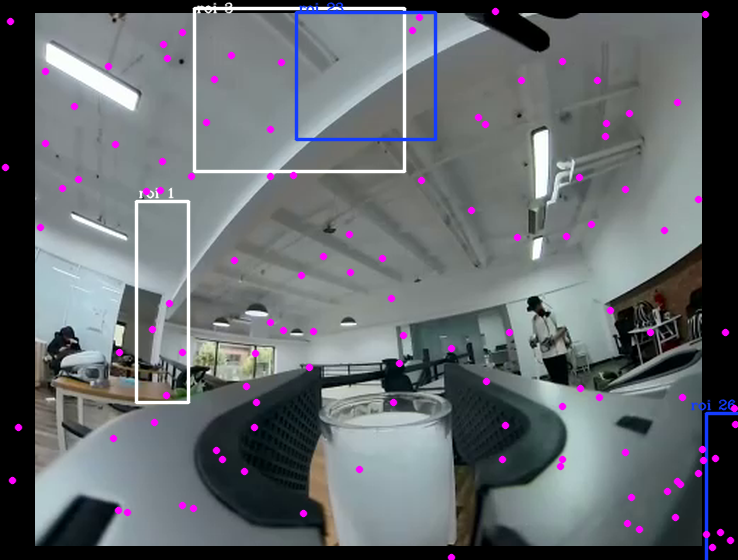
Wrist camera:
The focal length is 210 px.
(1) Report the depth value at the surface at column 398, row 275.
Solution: 6.97 m
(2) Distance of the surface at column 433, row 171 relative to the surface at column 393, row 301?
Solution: 5.21 m
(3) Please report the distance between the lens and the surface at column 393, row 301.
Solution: 7.35 m
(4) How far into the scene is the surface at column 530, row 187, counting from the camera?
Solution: 2.87 m
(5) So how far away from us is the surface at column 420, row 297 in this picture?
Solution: 6.88 m
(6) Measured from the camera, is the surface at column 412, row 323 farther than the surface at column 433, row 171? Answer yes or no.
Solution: Yes
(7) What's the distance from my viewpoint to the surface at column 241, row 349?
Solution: 7.04 m
